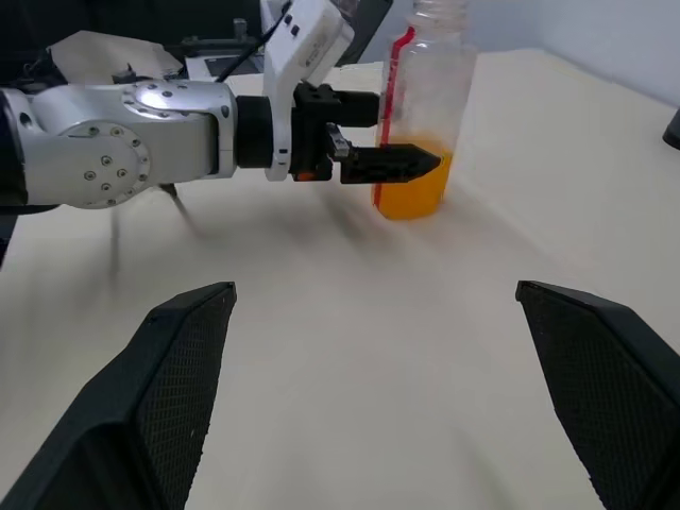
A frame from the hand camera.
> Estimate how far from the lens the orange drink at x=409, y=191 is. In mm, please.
335 millimeters
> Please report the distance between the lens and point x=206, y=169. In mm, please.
280 millimeters
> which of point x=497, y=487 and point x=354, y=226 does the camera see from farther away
Point x=354, y=226
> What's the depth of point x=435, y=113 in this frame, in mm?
296 millimeters
